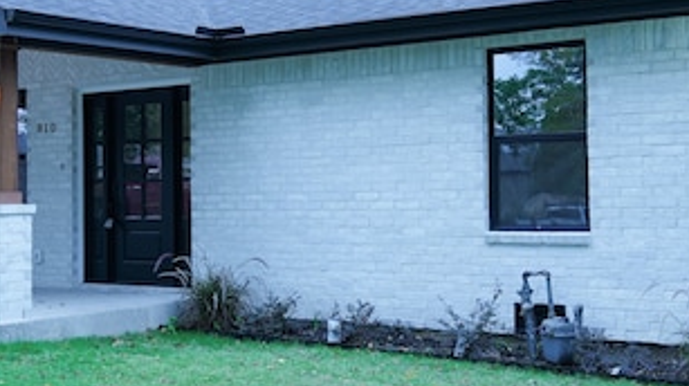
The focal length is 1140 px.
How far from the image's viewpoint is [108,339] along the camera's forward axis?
10280mm

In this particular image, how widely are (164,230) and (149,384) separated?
4577 mm

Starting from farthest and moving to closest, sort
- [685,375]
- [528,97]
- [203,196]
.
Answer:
[203,196], [528,97], [685,375]

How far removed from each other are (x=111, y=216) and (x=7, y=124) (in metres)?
3.25

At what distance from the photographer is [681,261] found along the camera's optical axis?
29.8 ft

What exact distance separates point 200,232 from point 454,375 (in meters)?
4.19

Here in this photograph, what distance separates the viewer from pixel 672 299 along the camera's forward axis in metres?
9.13

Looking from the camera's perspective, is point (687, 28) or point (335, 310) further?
point (335, 310)

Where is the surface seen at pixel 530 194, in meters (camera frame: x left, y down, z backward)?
(-1.61, 0.01, -9.99)

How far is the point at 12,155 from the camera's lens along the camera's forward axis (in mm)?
9786

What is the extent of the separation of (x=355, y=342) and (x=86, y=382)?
300cm

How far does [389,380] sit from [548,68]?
3.23m

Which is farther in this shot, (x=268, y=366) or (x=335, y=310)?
(x=335, y=310)

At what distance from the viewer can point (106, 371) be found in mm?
8521

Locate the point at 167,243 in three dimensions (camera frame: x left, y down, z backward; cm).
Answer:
(194, 55, -1242)

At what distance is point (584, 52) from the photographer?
31.8 feet

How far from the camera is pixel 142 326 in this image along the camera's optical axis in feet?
35.9

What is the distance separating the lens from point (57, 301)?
37.2 feet

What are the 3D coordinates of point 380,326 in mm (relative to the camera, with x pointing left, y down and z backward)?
(-326, 1233, -10633)

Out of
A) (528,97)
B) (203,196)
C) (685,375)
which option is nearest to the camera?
(685,375)

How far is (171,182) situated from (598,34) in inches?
200

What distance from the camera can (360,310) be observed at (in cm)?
1074

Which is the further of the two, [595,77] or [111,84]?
[111,84]
